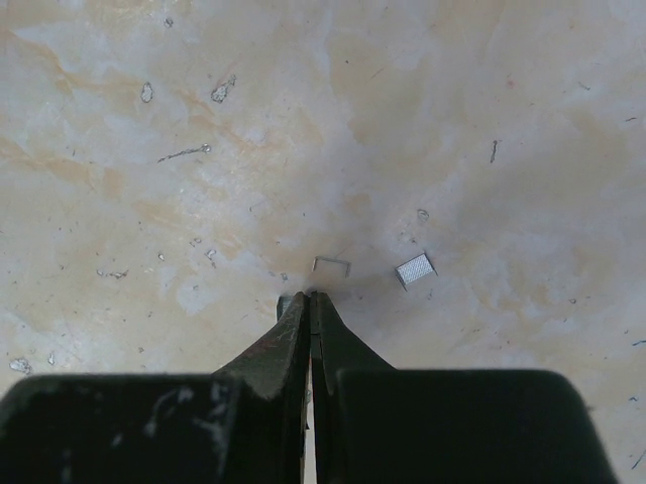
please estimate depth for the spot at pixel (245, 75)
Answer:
Seen from the camera, the spot at pixel (245, 75) lies at a depth of 12.5 centimetres.
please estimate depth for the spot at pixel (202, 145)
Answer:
Seen from the camera, the spot at pixel (202, 145) lies at a depth of 13.3 centimetres.
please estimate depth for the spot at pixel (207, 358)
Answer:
Seen from the camera, the spot at pixel (207, 358) lies at a depth of 16.2 centimetres.
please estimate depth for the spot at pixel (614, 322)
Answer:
Seen from the camera, the spot at pixel (614, 322) lies at a depth of 15.0 centimetres.
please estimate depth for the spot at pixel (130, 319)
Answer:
Seen from the camera, the spot at pixel (130, 319) lies at a depth of 15.7 centimetres.
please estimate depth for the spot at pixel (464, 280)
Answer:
Seen from the camera, the spot at pixel (464, 280) lies at a depth of 14.7 centimetres.
